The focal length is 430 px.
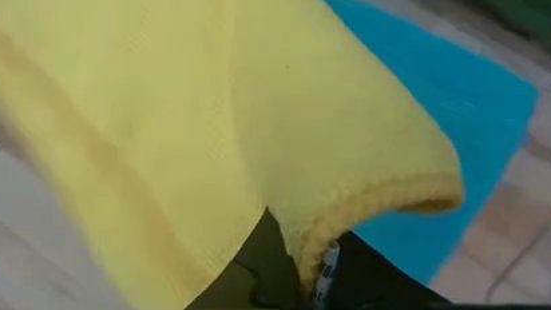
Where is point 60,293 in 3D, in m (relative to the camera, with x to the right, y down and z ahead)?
(-0.149, 0.096, 0.290)

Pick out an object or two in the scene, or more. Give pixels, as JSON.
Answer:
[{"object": "blue towel", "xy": [448, 119]}]

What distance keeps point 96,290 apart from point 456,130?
0.245m

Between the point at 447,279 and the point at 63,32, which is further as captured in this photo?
the point at 447,279

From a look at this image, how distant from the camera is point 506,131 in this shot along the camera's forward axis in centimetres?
17.0

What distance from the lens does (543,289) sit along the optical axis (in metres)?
0.246

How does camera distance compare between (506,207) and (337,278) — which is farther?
(506,207)

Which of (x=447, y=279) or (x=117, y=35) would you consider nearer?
(x=117, y=35)

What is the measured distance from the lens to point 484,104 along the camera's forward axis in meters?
0.171

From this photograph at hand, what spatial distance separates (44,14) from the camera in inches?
7.14

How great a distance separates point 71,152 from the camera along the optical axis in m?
0.176

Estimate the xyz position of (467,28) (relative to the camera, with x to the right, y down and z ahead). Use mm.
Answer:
(105, -70, 243)

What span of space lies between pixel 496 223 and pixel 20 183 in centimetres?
30.3

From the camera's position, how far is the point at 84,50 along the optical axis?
175 mm

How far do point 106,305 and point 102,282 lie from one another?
0.052ft

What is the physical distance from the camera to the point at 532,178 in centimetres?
24.3

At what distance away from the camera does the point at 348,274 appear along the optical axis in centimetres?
7.0
